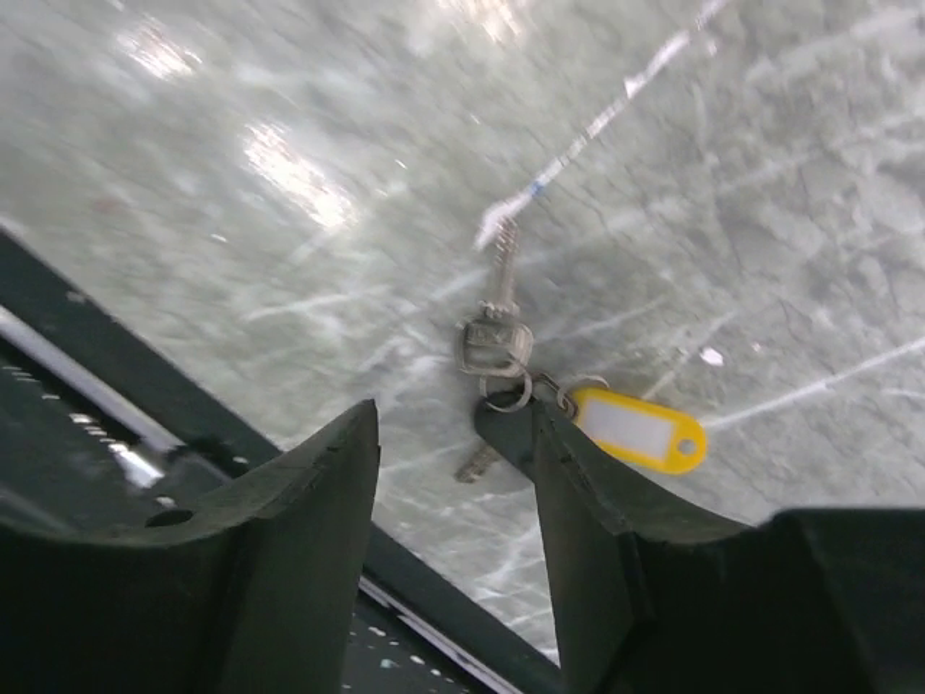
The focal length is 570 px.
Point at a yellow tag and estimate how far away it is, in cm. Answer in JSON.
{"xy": [646, 434], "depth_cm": 19.4}
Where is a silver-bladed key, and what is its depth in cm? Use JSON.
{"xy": [496, 343], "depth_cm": 19.5}
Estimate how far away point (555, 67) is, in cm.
16.6
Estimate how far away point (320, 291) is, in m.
0.189
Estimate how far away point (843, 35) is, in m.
0.163
